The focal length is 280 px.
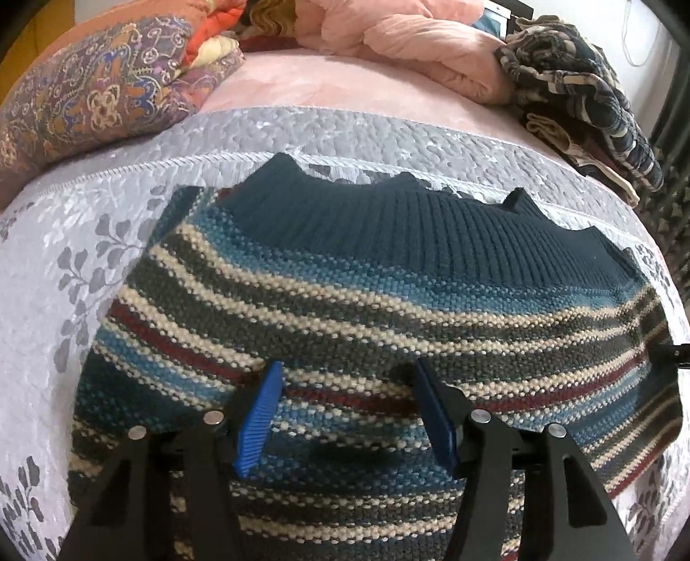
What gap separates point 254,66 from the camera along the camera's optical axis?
49.5cm

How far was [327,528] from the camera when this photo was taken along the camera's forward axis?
8.2 cm

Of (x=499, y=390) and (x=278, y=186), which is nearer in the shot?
(x=499, y=390)

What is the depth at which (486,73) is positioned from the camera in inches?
16.23

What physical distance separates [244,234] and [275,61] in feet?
2.214

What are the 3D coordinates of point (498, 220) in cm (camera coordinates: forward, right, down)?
(18.3, 11.6, -4.7)

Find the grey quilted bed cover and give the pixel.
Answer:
[77,237]

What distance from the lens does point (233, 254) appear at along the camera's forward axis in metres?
0.141

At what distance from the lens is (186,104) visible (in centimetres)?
29.0

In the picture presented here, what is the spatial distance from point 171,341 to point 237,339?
0.034 meters

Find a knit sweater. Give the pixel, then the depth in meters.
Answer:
[346, 273], 0.143 meters

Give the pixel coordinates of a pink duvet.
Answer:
(414,34)

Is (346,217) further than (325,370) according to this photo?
Yes

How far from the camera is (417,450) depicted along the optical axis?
0.101 m

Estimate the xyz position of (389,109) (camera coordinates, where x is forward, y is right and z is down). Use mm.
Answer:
(366, 68, -265)

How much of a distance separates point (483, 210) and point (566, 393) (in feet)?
0.471

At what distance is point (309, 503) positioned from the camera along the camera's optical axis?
0.290 feet

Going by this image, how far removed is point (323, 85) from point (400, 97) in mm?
142

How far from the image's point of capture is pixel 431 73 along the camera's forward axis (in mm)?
510
